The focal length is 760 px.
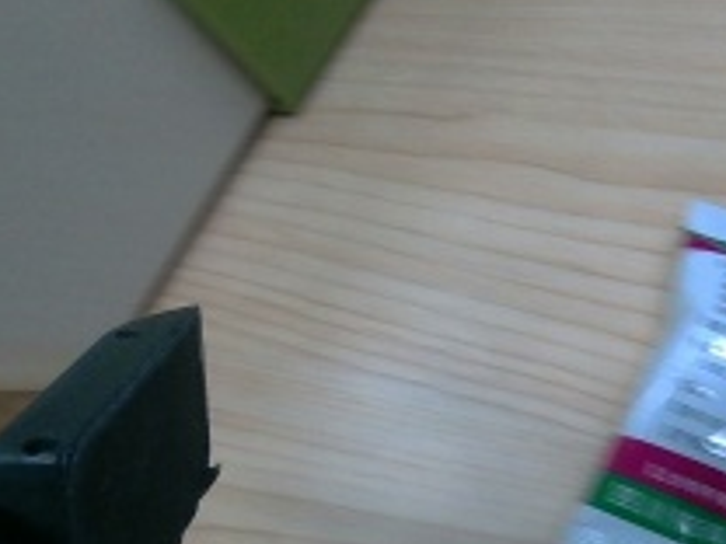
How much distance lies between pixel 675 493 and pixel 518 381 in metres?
0.037

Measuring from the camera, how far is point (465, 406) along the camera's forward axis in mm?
150

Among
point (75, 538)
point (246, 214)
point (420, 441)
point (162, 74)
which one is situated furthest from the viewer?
point (246, 214)

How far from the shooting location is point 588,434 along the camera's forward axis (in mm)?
140

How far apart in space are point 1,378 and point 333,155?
102 mm

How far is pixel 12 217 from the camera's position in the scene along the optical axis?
14.6 cm

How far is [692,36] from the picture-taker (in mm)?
209

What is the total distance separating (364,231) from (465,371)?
0.161ft

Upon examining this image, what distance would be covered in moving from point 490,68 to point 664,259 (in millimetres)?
85

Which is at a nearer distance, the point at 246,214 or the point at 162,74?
the point at 162,74

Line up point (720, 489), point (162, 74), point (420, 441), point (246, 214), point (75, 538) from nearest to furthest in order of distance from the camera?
1. point (75, 538)
2. point (720, 489)
3. point (420, 441)
4. point (162, 74)
5. point (246, 214)

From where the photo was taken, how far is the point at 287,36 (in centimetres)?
21.3

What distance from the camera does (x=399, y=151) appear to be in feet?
0.672

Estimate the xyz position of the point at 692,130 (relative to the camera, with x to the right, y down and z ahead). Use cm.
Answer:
(8.1, -3.5, 18.5)

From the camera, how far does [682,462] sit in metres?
0.130

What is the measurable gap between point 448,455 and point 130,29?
111 millimetres

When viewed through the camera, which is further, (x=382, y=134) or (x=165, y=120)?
(x=382, y=134)

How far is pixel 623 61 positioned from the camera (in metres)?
0.209

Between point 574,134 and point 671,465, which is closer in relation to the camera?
point 671,465

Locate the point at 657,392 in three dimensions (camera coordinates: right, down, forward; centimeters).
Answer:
(5.6, 2.3, 14.0)

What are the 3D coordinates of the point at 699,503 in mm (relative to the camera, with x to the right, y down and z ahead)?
(58, 40, 124)

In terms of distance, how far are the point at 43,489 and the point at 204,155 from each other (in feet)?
0.468

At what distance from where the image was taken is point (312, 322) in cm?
17.3
